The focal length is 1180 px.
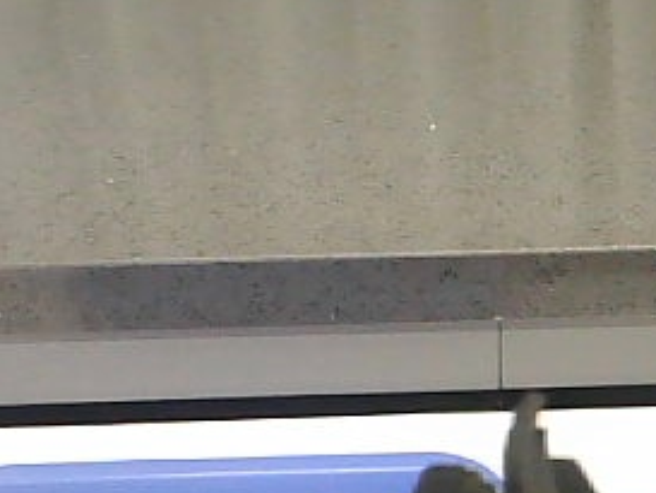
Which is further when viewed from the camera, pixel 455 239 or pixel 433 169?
pixel 433 169

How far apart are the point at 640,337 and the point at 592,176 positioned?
110 millimetres

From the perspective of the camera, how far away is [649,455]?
574mm

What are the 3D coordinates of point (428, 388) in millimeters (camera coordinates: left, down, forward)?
(-54, 76, 630)

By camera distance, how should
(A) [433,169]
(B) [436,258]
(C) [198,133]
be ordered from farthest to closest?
(C) [198,133], (A) [433,169], (B) [436,258]

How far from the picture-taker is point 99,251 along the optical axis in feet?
2.064

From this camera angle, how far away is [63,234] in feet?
2.141

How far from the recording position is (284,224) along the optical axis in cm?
64.2

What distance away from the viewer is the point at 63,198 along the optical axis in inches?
27.59

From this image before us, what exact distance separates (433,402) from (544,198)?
0.419ft

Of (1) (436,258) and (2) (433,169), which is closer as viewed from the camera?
(1) (436,258)

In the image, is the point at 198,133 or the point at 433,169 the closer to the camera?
the point at 433,169

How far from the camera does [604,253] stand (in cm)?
57.6

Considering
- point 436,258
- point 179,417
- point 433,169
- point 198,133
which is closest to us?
point 436,258

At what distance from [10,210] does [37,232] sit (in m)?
0.041

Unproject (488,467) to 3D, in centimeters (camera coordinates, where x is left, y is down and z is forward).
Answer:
(-7.9, 11.0, 57.9)

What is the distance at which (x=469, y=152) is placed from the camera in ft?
2.355

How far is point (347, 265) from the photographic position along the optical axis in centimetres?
59.8

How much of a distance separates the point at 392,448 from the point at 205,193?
0.620 ft

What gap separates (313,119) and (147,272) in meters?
0.230

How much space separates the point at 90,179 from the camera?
2.383 feet

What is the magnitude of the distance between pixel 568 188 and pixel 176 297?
0.221 m

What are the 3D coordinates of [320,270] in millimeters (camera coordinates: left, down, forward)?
(3, 12, 601)
